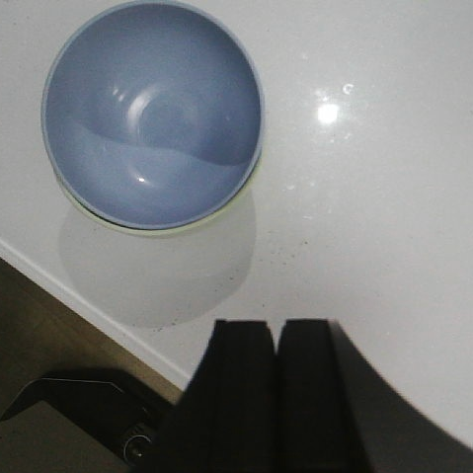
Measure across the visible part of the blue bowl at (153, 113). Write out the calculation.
True span: about 13.2 cm
Edges: (41, 116), (261, 116)
Span in the image = 261 - 41 = 220 px
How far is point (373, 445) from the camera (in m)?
0.073
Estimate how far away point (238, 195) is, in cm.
29.4
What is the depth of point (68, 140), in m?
0.309
